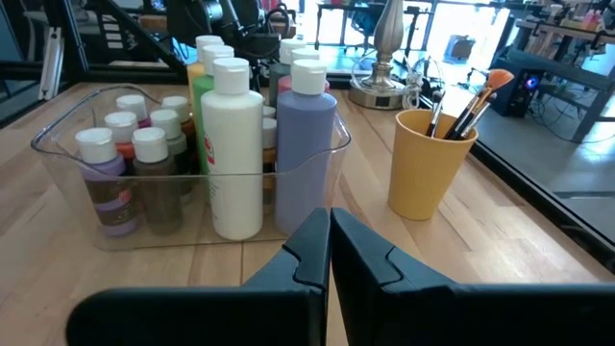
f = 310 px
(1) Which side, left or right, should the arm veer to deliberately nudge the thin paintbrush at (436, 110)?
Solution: right
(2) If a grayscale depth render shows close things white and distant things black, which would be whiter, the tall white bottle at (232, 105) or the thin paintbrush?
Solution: the tall white bottle
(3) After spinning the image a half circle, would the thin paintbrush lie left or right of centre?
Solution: left
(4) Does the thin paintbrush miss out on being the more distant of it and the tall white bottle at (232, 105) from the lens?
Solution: no
